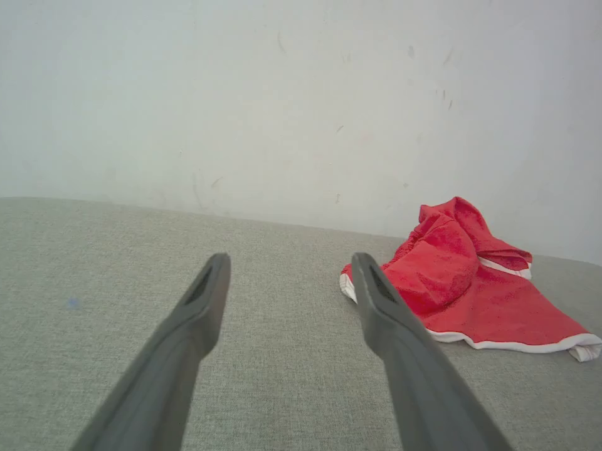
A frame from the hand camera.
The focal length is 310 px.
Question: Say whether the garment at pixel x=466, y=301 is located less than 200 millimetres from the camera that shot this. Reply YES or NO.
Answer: NO

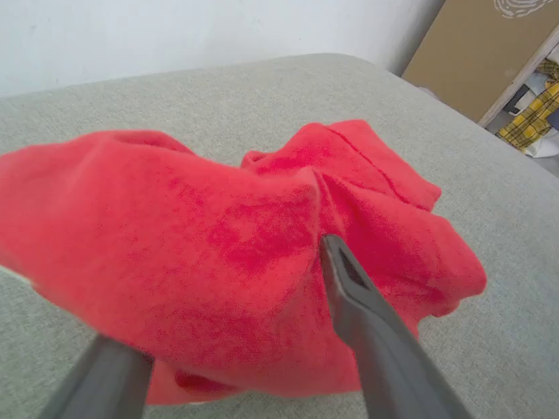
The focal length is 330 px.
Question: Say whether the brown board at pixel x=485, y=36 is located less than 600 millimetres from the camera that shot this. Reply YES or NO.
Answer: NO

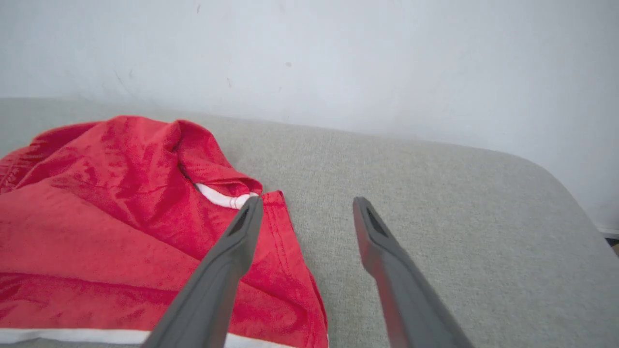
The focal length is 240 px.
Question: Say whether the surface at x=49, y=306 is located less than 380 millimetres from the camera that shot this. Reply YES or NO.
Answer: YES

